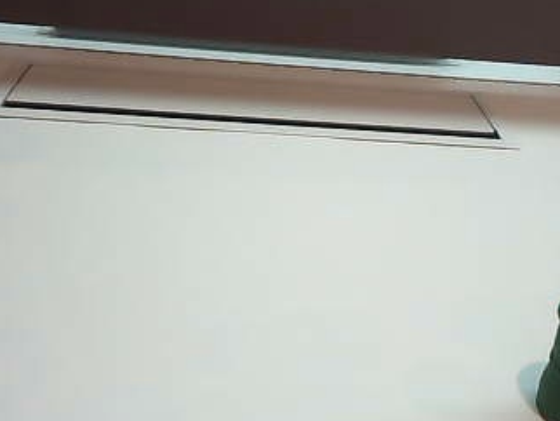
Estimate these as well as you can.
As seen in the photo, which lies farther from the camera: the point at (506,355) or the point at (159,136)?
[A] the point at (506,355) [B] the point at (159,136)
Answer: B
What distance is there between the point at (159,136) and the point at (506,355)?
[A] 3.0 cm [B] 6.4 cm [C] 29.8 cm [D] 13.8 cm
Answer: C
Kindly provide the distance between the point at (414,261) and the point at (519,267).
[A] 3.6 cm [B] 10.3 cm [C] 2.1 cm [D] 6.1 cm
Answer: D
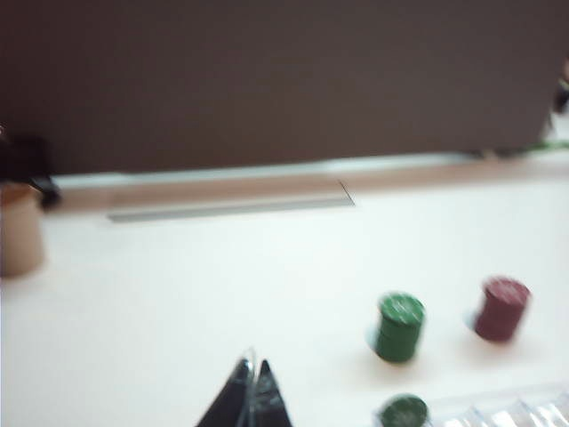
As seen in the photo, which lies farther from the camera: the chip @ (404,410) or the point at (484,388)?
[A] the point at (484,388) [B] the chip @ (404,410)
Answer: A
What distance is there between the point at (327,70) and the chip @ (404,410)?
[A] 51.8 cm [B] 187.7 cm [C] 98.6 cm
Answer: A
Kindly provide the distance between the box @ (498,410) and the point at (484,388).
[A] 3.8 cm [B] 6.6 cm [C] 2.2 cm [D] 11.5 cm
Answer: C
